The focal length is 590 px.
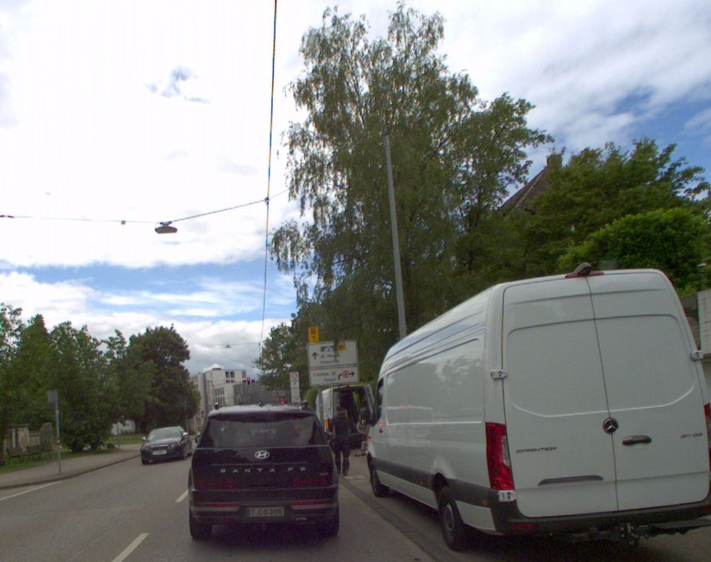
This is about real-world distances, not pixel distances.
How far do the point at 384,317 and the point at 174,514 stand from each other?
13.7 meters

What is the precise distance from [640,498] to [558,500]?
69 cm

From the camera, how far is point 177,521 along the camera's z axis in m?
8.05

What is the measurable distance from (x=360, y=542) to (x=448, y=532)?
1.03 meters

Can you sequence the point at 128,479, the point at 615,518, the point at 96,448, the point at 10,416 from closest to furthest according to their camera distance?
the point at 615,518, the point at 128,479, the point at 10,416, the point at 96,448

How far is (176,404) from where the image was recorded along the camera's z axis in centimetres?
5746

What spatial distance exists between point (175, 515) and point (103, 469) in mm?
14622

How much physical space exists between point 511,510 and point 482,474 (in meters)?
0.43

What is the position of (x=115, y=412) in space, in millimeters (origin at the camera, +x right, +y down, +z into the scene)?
(-14873, 7695, 34146)

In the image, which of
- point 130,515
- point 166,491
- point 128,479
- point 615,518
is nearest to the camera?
point 615,518

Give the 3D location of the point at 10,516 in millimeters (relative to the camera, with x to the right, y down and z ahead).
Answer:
(-6160, 4010, 9196)

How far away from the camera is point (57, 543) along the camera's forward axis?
21.5 feet

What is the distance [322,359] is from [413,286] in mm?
5152

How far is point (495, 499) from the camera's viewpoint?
16.7 feet

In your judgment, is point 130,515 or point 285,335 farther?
point 285,335

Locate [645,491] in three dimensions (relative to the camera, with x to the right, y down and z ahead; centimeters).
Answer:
(242, 178, 527)

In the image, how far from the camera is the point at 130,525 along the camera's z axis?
25.3 feet

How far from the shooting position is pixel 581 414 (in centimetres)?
531

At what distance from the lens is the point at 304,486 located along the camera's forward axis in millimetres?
6498

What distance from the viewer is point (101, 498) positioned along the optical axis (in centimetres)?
1115

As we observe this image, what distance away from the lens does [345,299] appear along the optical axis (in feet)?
78.3

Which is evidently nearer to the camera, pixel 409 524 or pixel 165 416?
pixel 409 524

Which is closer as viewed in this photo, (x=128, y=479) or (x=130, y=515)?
(x=130, y=515)
